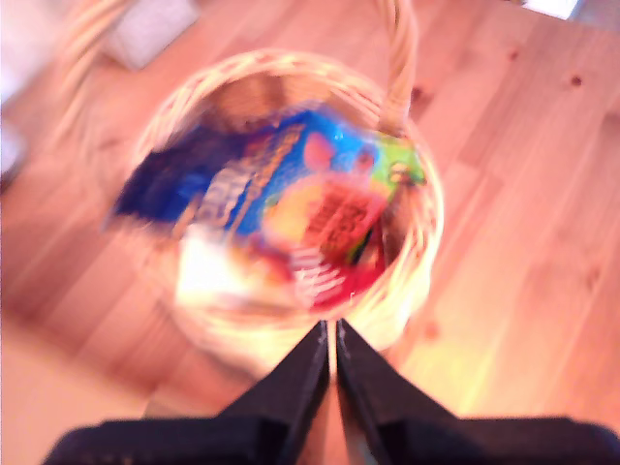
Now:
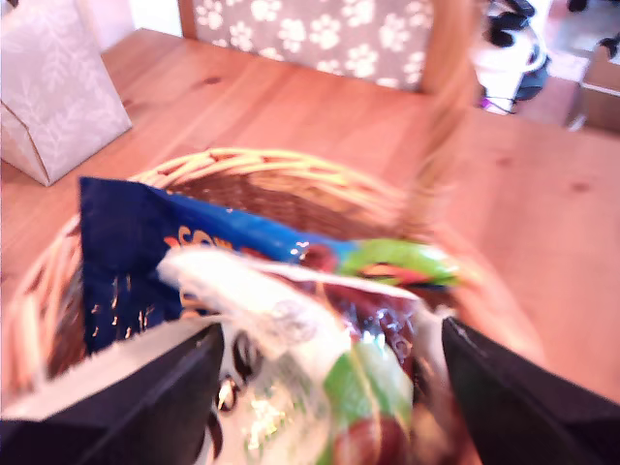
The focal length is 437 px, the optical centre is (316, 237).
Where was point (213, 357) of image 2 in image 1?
on the gripper
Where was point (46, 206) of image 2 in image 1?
[136, 91]
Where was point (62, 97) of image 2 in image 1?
out of view
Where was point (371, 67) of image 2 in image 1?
out of view
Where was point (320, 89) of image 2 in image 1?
out of view
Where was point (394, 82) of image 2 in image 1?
out of view
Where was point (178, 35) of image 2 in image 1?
out of view
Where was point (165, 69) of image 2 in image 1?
out of view
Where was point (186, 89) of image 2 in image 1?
out of view
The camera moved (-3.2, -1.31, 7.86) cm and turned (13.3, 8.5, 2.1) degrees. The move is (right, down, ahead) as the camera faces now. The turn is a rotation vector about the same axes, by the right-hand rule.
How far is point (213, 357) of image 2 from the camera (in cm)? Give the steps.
In image 1: it moves with the camera, so can't triangulate
Estimated depth ≈ 11.9 cm
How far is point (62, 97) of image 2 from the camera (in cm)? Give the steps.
In image 1: out of view, so can't triangulate
Estimated depth ≈ 37.8 cm
